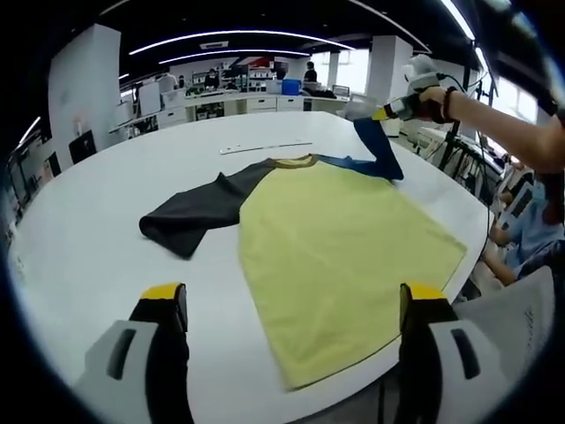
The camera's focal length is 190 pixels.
Of the two, pixel <248, 86> and pixel <340, 300>, the one nearest the camera is pixel <340, 300>.
Of the two, pixel <282, 261> and pixel <154, 89>, the one nearest the camera is pixel <282, 261>.
Of the two, pixel <288, 222> and pixel <365, 251>, the one nearest the camera is pixel <365, 251>.
The distance between the lens and pixel <273, 296> is 19.0 centimetres.
Pixel <273, 296> and pixel <340, 300> sit about 7.6 centimetres from each other.
The real-world distance between pixel <365, 251> and pixel <282, 261> is approximately 11.8 centimetres.
